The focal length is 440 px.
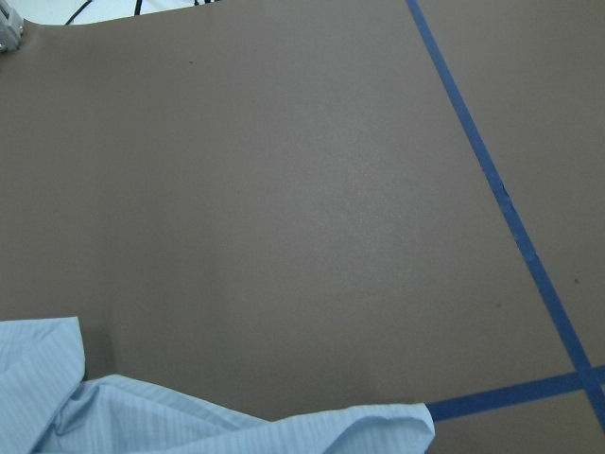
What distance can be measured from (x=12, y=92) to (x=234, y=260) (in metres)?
0.272

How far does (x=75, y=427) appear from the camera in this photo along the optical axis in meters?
0.253

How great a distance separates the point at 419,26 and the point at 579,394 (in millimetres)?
325

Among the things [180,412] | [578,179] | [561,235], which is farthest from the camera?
[578,179]

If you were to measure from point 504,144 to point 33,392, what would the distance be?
1.198ft

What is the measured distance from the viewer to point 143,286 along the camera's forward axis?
0.971 feet

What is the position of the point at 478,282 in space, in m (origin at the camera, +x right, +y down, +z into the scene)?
(0.114, 0.037, 0.285)

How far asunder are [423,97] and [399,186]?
0.092 m

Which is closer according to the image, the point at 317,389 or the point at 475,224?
the point at 317,389

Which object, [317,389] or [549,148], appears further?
[549,148]

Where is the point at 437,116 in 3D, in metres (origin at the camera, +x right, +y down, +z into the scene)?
(0.108, -0.088, 0.353)

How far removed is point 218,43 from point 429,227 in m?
0.260

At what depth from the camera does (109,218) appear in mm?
323

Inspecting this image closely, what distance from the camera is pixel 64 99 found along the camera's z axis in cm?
38.3

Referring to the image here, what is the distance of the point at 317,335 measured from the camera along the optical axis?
10.76 inches

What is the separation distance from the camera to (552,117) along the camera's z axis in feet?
1.136

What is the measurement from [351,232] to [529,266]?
0.392ft

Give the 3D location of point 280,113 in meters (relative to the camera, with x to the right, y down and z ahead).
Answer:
(-0.019, -0.093, 0.363)

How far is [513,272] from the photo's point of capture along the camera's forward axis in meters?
0.287

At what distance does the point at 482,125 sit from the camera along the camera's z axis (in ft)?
1.136

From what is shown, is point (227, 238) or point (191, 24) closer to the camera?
point (227, 238)

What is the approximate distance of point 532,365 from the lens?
0.850 ft

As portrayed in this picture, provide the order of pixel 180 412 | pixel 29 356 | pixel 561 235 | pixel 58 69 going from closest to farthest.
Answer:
pixel 180 412 → pixel 29 356 → pixel 561 235 → pixel 58 69
